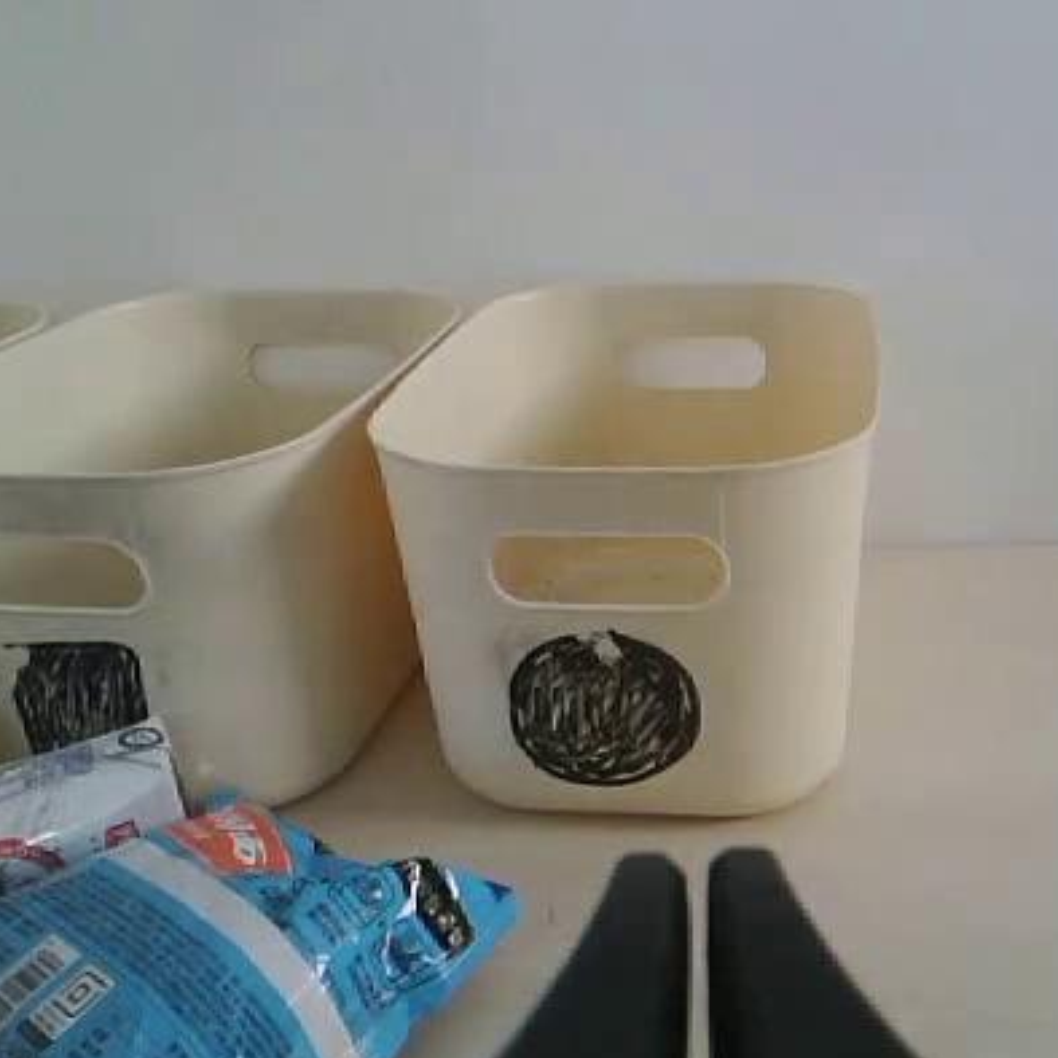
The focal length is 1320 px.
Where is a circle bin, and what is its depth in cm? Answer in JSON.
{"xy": [645, 643], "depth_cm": 44.6}
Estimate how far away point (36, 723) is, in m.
0.48
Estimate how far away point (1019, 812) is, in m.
0.49
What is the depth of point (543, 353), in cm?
62.5
